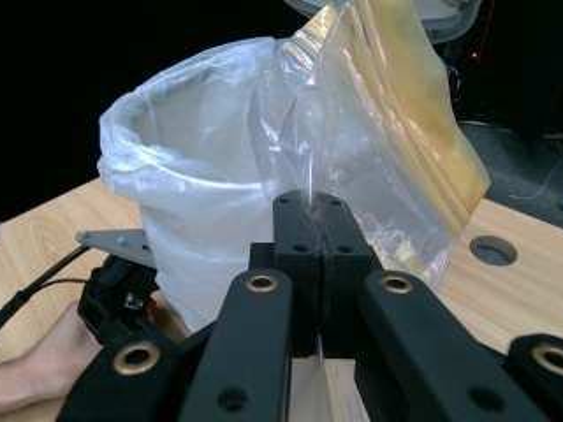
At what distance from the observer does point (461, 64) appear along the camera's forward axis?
1.876 meters

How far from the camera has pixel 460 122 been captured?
1936 millimetres

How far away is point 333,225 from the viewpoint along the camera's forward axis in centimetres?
9.4

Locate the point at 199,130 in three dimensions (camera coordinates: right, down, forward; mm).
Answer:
(-69, -68, 322)

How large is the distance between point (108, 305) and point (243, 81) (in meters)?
0.215

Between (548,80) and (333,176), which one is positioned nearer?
(333,176)

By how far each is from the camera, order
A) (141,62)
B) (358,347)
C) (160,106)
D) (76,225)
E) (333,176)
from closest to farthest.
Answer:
(358,347), (333,176), (160,106), (76,225), (141,62)

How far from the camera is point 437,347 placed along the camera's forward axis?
57mm

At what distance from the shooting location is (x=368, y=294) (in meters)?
0.072

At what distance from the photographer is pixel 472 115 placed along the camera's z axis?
1.963 meters

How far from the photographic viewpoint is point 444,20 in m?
0.242

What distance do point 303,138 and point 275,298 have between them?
0.083m

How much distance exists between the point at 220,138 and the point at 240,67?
61mm

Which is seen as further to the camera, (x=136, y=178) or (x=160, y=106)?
(x=160, y=106)

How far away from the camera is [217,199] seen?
0.174 m

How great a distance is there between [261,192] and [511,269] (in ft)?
1.205

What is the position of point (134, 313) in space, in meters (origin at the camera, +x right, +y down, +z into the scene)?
(-0.125, 0.087, 0.320)

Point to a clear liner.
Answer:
(176,176)

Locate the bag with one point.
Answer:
(379, 132)
